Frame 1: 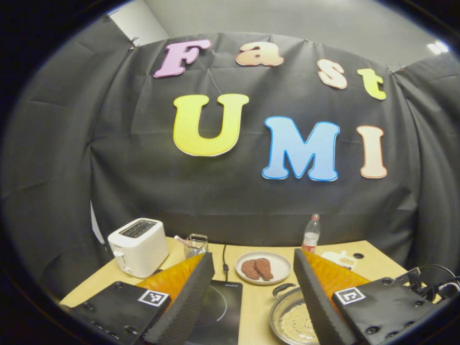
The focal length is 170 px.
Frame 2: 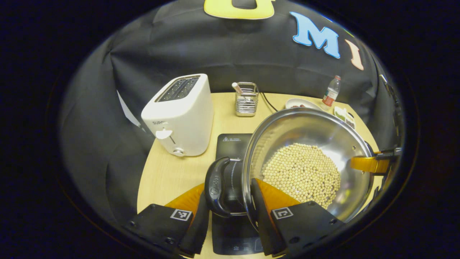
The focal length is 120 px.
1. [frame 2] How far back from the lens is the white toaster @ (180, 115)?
7.2 inches
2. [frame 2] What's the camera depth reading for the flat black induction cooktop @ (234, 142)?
10.7 inches
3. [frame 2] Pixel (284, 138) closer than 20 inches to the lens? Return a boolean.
true
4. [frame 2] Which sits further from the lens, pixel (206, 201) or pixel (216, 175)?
pixel (216, 175)
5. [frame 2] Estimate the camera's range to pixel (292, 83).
19.1 inches
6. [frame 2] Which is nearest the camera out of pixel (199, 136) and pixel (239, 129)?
pixel (199, 136)
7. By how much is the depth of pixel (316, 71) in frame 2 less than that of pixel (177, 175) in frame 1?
14.0 inches
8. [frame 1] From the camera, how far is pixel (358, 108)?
24.0 inches
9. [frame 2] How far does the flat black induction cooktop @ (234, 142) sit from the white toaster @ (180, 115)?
5.6 inches
